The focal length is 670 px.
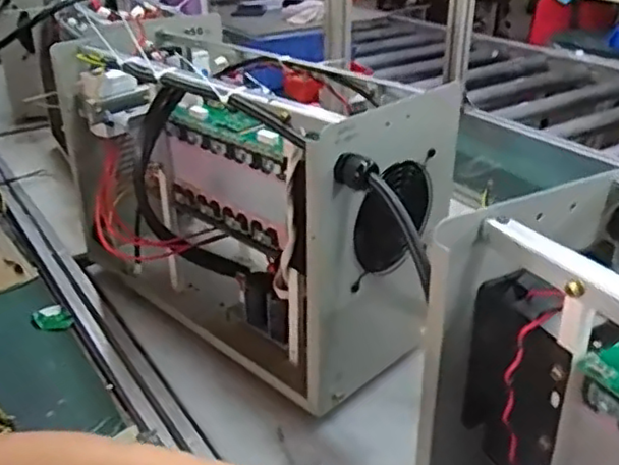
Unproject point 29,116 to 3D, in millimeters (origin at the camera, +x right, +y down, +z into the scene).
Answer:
(-663, -273, 1558)

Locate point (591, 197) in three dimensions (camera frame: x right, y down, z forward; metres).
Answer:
(0.185, -0.023, 0.442)

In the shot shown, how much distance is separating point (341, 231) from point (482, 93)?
139.6cm

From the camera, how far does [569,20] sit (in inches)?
91.12

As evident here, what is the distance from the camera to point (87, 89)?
0.829m

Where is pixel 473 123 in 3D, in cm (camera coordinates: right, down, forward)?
(38.3, -25.2, 155.7)

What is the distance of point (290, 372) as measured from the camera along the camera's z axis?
713 millimetres

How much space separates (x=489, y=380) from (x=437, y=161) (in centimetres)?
25.4

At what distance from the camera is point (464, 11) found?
1.492 metres

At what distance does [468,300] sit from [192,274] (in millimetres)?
522

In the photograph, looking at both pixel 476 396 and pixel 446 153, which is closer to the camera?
pixel 476 396

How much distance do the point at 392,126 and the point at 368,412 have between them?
0.977ft

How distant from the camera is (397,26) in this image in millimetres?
2607

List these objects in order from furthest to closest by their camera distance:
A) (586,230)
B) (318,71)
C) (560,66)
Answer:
(560,66)
(318,71)
(586,230)

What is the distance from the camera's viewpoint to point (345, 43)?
1381 mm

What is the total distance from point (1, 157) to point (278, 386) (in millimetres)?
984

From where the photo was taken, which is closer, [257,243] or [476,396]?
[476,396]

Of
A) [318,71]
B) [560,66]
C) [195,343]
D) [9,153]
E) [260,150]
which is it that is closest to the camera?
[260,150]

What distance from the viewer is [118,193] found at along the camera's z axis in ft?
2.964

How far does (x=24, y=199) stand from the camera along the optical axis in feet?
3.763

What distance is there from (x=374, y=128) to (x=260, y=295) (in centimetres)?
25.7

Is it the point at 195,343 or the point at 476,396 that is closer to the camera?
the point at 476,396

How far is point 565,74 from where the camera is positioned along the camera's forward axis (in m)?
2.079
